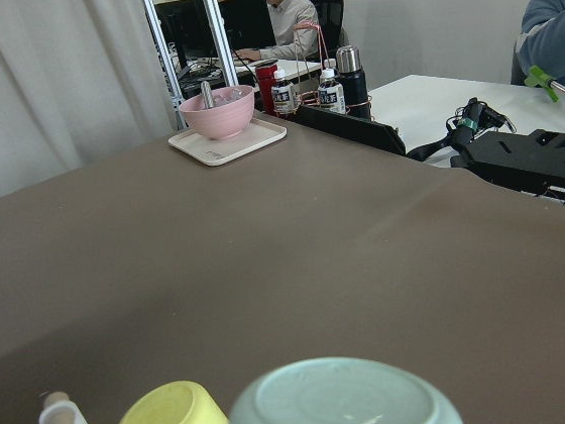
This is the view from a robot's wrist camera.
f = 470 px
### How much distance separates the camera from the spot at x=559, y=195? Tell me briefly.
Depth: 66.5 centimetres.

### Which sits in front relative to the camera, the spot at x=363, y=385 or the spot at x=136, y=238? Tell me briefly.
The spot at x=363, y=385 is closer.

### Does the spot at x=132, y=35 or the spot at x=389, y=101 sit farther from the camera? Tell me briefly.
I'd go with the spot at x=132, y=35.

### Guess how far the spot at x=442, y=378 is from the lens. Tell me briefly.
Its depth is about 43.6 centimetres.

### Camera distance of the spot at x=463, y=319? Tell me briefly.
That's 49.2 centimetres.

